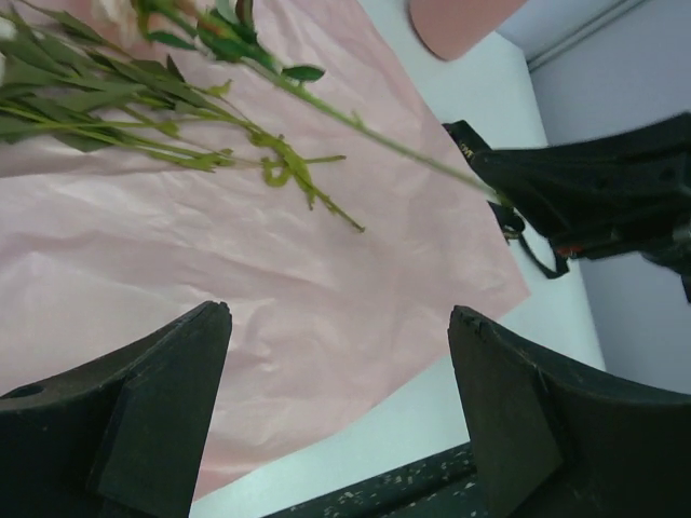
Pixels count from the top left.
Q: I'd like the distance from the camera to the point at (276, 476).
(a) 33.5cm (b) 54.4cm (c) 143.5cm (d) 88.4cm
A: (a) 33.5cm
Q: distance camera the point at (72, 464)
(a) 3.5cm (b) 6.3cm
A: (b) 6.3cm
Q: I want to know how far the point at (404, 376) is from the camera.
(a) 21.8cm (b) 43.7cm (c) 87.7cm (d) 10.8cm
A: (b) 43.7cm
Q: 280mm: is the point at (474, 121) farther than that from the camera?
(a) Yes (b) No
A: (a) Yes
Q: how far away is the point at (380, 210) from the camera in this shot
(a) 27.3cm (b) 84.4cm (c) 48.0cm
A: (c) 48.0cm
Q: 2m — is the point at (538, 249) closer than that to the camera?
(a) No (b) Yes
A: (b) Yes
